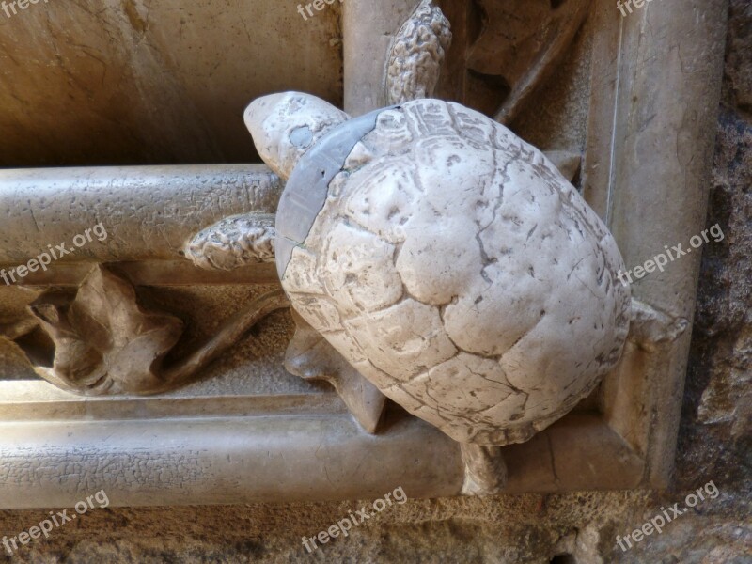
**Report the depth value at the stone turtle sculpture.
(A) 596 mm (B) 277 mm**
(B) 277 mm

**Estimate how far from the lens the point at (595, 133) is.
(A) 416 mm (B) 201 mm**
(A) 416 mm

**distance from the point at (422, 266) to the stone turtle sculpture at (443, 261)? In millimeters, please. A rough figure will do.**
9 mm.

